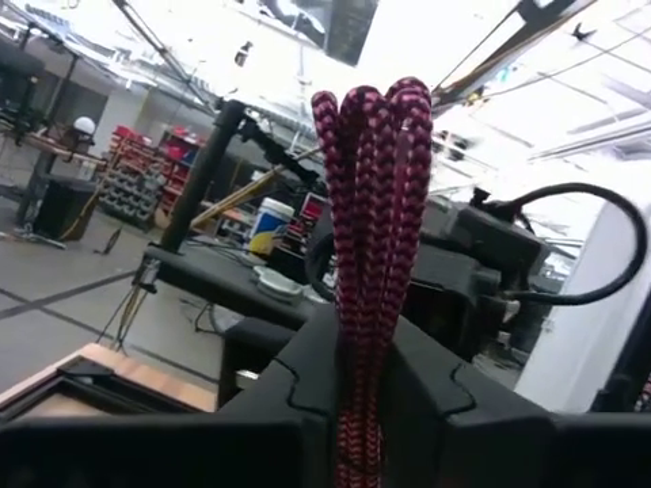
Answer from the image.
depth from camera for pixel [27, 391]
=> About 549 mm from the camera.
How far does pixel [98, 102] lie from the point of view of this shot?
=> Maybe 4439 mm.
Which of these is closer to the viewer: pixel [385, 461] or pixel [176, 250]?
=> Closer: pixel [385, 461]
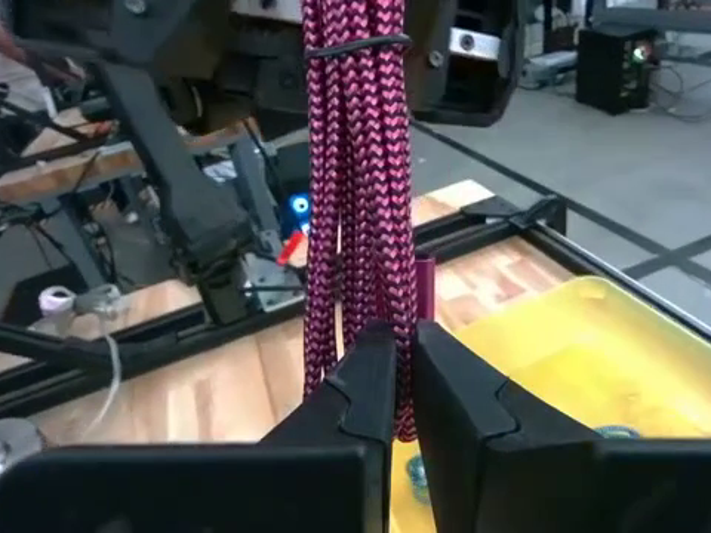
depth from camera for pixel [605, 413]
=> About 373 mm from the camera.
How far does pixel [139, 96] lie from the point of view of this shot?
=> Maybe 444 mm.
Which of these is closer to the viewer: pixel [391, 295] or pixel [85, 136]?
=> Closer: pixel [391, 295]
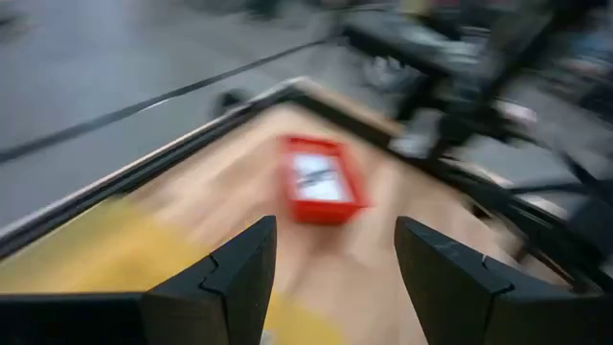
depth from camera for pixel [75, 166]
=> About 1510 mm from the camera.
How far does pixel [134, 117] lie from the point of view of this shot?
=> Maybe 1939 mm.
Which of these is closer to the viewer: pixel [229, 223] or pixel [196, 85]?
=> Closer: pixel [229, 223]
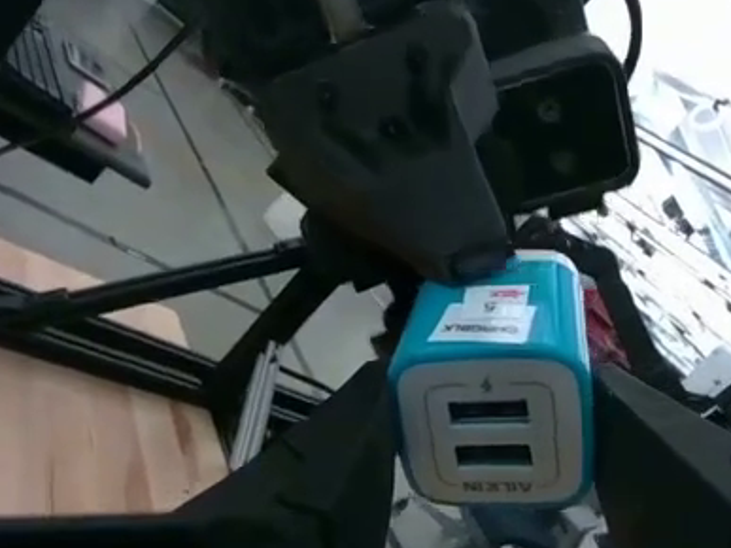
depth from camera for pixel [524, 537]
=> About 2139 mm from the camera.
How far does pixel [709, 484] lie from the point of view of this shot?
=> Maybe 62 mm.
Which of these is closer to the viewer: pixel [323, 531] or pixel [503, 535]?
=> Closer: pixel [323, 531]
